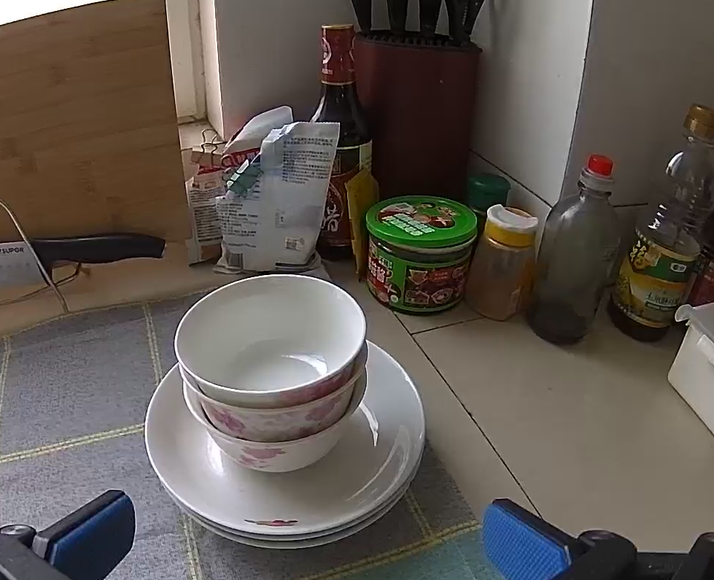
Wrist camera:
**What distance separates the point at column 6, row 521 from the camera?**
About 292 millimetres.

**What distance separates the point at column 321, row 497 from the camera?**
About 310 millimetres.

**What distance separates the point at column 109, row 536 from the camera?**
About 105 millimetres.

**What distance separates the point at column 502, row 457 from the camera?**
About 370 millimetres.

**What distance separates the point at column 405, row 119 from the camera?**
About 524 millimetres.

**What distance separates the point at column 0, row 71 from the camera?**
About 399 millimetres.

